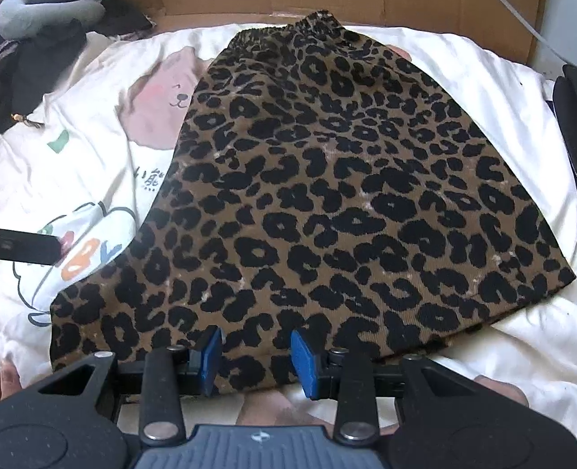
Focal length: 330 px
Q: How much distance lies between the spot at pixel column 244, row 390 and the bed sheet located at column 85, row 166, point to point? (in millimetres) No need to be exact.
A: 312 mm
Q: Could you check which is nearer to the camera, the bed sheet located at column 85, row 166 or the spot at pixel column 62, row 24?
A: The bed sheet located at column 85, row 166
Q: Need depth of the spot at pixel column 268, row 225 from the camera. (in millimetres) No need to be exact.
A: 224 mm
